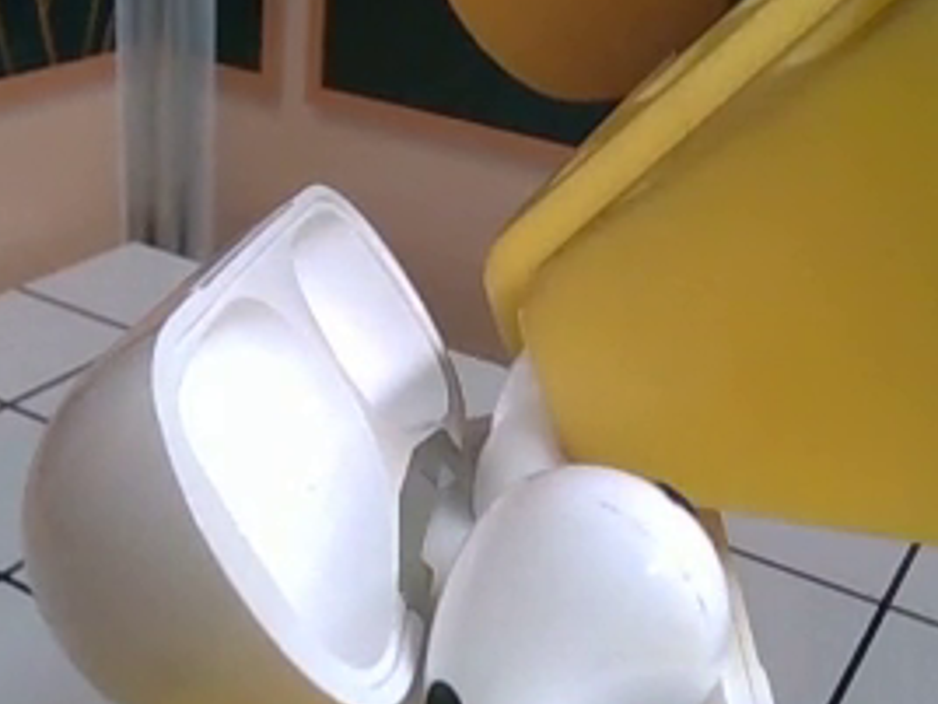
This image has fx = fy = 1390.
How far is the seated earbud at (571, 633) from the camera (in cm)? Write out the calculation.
Real size ≈ 1.5 cm
Edge pixels: (432, 633), (729, 633)
Size in the image = 729 - 432 = 297 px
Distance = focal length · real size / size in the image = 1390 · 1.5 / 297 = 7.0 cm
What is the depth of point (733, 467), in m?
0.084
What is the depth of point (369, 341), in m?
0.089
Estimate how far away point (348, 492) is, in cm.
7.3
